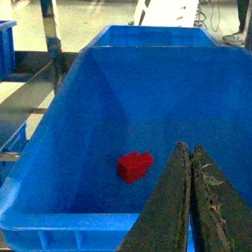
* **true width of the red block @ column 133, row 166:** 44 millimetres.
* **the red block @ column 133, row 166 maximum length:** 64 millimetres.
